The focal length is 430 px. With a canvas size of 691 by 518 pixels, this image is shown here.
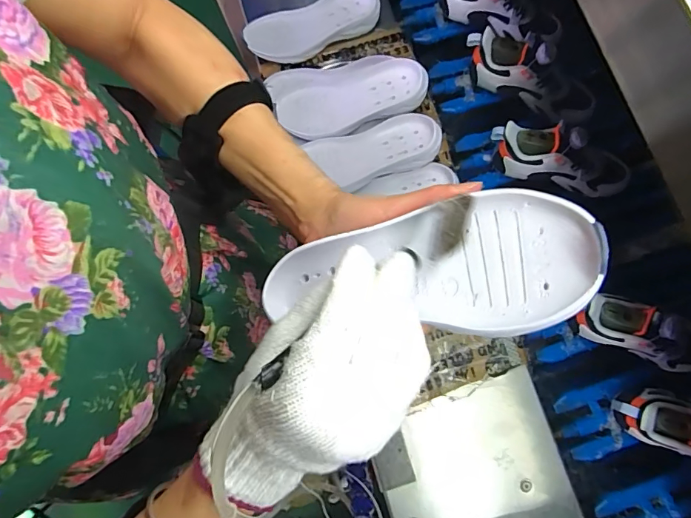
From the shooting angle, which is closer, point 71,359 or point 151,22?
point 71,359

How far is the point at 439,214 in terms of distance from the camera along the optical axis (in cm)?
26.0

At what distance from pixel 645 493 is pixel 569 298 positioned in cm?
53.7

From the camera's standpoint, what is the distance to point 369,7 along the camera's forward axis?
69.2 cm

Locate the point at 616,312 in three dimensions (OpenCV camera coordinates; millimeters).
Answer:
(351, 69, 534)

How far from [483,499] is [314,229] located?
0.985 m

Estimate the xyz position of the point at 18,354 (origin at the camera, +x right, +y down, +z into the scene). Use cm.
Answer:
(-12.2, 3.6, 16.6)

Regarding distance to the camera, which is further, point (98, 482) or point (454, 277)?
point (98, 482)

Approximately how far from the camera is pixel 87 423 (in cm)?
20.6

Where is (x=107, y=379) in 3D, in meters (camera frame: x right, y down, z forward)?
(-0.116, 0.059, 0.214)

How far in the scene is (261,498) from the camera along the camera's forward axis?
24.3 cm

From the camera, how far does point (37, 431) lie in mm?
178

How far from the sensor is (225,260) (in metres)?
0.408

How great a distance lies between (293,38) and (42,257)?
2.040 feet

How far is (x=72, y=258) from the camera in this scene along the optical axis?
18.7 centimetres

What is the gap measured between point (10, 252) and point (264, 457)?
147mm

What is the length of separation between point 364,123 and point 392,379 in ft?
1.576

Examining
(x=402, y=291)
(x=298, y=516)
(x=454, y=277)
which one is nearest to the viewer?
(x=402, y=291)

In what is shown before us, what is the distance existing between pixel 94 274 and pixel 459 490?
1042mm

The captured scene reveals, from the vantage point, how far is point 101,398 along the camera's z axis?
21.3 centimetres

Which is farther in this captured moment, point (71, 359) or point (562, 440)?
point (562, 440)

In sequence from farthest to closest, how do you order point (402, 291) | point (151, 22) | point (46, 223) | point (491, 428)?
point (491, 428), point (151, 22), point (402, 291), point (46, 223)

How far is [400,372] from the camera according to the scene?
21.4cm
